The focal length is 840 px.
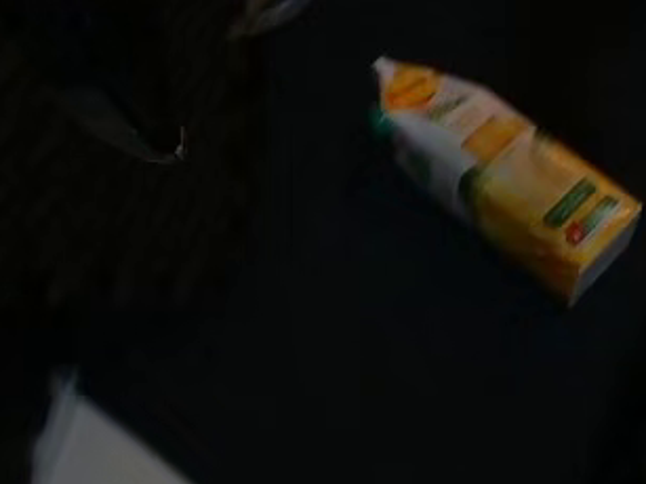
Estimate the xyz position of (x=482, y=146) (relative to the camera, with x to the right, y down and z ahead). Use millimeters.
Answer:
(117, -69, 602)

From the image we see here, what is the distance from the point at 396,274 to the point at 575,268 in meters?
0.145

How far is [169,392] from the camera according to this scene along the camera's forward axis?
25.30 inches

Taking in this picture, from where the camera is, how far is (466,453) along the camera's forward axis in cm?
58.9

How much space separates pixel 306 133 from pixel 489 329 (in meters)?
0.231

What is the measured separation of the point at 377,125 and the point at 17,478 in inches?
14.97

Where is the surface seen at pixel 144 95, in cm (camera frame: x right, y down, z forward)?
(-2.0, -1.6, 9.4)

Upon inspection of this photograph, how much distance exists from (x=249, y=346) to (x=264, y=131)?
189 millimetres

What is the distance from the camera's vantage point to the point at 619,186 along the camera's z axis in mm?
647

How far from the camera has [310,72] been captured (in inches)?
29.20

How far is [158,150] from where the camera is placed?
108mm

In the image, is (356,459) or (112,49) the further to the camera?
(356,459)

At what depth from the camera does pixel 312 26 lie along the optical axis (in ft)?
2.506

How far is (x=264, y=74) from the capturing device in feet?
2.439

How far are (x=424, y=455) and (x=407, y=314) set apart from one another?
10.6 centimetres

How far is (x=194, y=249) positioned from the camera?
630 millimetres

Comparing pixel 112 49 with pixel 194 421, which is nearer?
pixel 112 49

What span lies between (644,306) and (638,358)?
0.041m

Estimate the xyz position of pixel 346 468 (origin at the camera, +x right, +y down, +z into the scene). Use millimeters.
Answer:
(17, 164, 601)

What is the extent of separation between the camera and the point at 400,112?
0.632m

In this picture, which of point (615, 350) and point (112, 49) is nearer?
point (112, 49)
